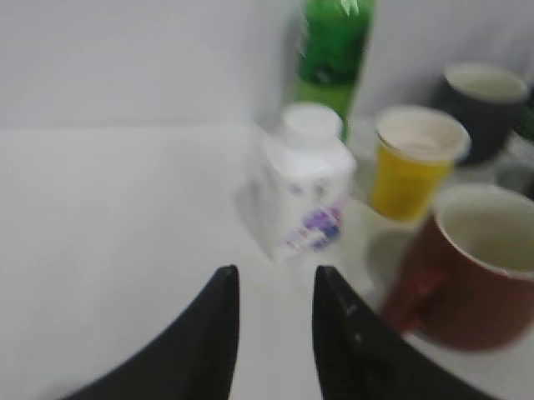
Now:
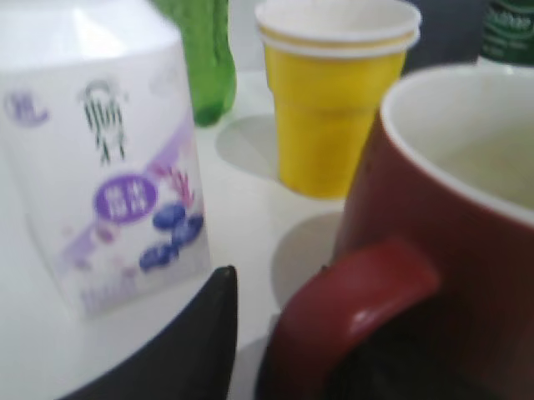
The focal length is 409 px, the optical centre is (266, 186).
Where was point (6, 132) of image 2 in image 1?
[284, 195]
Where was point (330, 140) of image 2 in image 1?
[405, 192]
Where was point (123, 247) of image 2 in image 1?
[307, 239]
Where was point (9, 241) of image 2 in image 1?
[235, 223]
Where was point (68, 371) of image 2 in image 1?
[281, 288]
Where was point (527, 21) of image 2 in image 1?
out of view
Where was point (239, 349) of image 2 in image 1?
[354, 290]
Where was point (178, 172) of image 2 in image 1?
[337, 210]
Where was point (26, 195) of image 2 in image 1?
[281, 216]
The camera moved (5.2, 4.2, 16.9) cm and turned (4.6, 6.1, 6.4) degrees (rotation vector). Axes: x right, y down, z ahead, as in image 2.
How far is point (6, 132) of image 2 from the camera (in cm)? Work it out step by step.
Same point in image 1: (284, 195)
Lens distortion: small
With the camera's turn undone = (284, 195) rotated by (-4.6, -6.1, -6.4) degrees = (243, 228)
Shift in x = 243 - 6 = 237 px
Pixels from centre = 243 - 266 = -23 px
Depth = (focal length × move right - pixels from centre × move ahead) / shift = (409 × 5.2 - (-23) × 16.9) / 237 = (2126.8 - (-388.7)) / 237 = 2515.5 / 237 = 10.6 cm
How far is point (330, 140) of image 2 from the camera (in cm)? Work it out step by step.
Same point in image 1: (405, 192)
Lens distortion: small
With the camera's turn undone = (405, 192) rotated by (-4.6, -6.1, -6.4) degrees = (360, 211)
Shift in y = 211 - 140 = 71 px
Pixels from centre = 211 - 186 = 25 px
Depth = (focal length × move down - pixels from centre × move ahead) / shift = (409 × 4.2 - 25 × 16.9) / 71 = (1717.8 - 422.5) / 71 = 1295.3 / 71 = 18.2 cm
